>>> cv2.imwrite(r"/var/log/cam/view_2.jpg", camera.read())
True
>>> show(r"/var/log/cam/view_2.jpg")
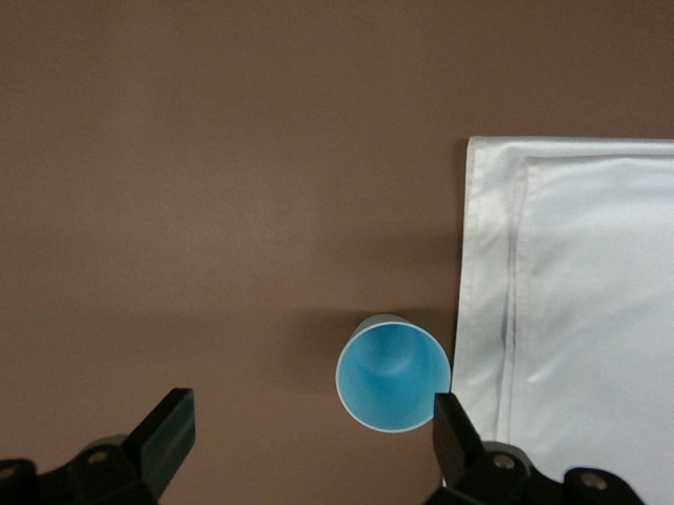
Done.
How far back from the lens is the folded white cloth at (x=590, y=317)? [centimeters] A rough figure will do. Depth: 35 centimetres.
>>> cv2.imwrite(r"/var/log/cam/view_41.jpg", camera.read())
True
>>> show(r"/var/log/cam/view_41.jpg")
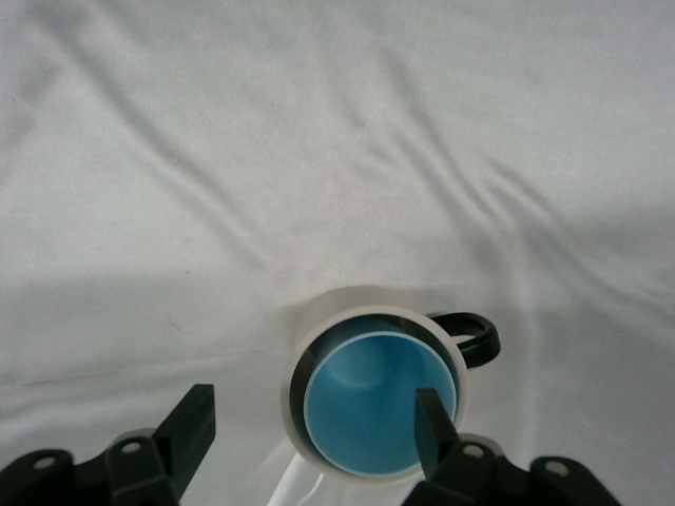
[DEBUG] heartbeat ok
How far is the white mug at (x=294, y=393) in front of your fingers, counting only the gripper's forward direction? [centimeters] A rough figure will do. 4 centimetres from the fingertips.
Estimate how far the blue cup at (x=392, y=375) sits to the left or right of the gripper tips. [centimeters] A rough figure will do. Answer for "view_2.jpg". Just about 5 centimetres to the right.
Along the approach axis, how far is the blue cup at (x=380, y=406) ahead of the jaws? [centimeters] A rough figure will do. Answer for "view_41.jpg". Around 9 centimetres forward.
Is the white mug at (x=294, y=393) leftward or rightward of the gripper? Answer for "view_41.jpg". Left, as far as I can tell.
